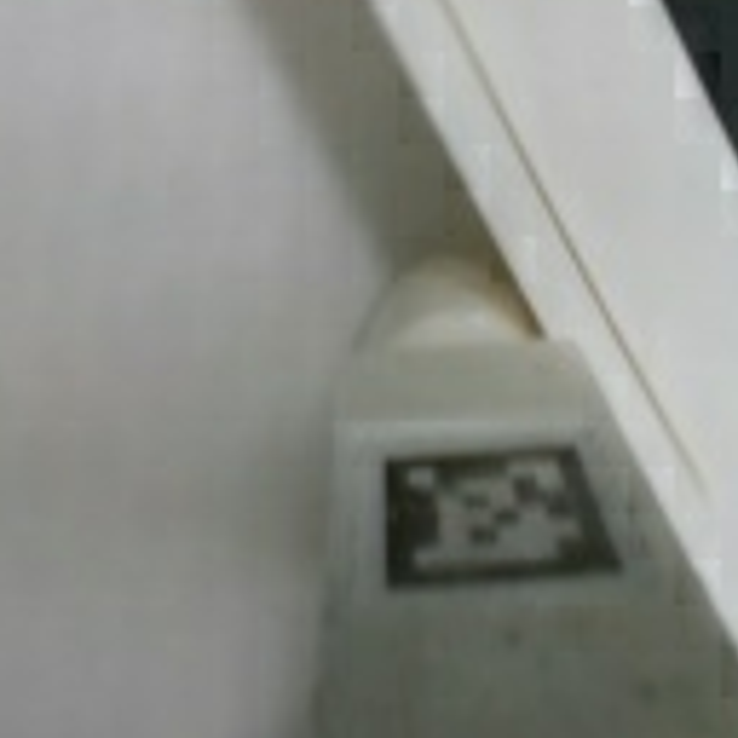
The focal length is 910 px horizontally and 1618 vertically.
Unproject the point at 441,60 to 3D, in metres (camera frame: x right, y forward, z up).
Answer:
(0.010, 0.120, 0.023)

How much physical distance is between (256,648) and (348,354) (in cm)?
3.2

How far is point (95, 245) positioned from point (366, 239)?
4.2 centimetres

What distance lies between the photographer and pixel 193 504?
0.152 m

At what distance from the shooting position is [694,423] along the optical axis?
12.8 cm

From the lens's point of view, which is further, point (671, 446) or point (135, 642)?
point (135, 642)

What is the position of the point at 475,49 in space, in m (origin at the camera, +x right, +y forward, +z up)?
(0.014, 0.120, 0.024)

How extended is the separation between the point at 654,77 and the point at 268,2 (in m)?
0.059

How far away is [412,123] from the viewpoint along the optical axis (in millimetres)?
144

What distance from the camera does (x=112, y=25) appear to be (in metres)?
0.142

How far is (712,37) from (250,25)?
73 mm

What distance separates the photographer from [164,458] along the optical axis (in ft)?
0.494

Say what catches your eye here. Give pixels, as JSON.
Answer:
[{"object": "block", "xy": [504, 596]}]

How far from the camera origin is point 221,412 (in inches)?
5.89

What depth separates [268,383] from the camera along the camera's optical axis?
149mm

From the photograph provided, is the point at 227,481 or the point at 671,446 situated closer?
the point at 671,446

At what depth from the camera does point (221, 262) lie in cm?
14.7
